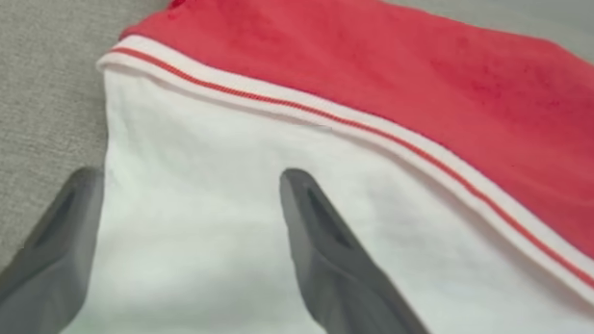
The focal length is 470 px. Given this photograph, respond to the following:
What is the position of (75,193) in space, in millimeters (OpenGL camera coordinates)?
(-43, -5, -87)

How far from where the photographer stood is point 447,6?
32.3cm

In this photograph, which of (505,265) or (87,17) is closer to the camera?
(505,265)

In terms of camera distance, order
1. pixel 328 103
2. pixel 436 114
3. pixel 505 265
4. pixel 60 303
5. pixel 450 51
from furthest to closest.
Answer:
pixel 450 51 > pixel 436 114 > pixel 328 103 > pixel 505 265 > pixel 60 303

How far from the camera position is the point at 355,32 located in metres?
0.19

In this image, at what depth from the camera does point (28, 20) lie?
0.582 ft

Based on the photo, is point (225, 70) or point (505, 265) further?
point (225, 70)

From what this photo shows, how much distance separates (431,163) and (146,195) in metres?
0.08

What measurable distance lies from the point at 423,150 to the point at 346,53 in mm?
58

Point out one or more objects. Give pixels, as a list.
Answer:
- white panel (209,299)

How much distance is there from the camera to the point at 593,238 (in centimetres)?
14.1

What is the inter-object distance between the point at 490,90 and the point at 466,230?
0.08 metres

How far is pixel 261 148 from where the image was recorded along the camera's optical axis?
0.454 feet

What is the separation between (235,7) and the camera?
0.18 meters

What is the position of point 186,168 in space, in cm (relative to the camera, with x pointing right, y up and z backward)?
(-3.3, -0.1, -13.7)

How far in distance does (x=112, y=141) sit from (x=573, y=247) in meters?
0.13

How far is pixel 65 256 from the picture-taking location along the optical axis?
0.07 m

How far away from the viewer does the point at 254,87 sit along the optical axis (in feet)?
0.50
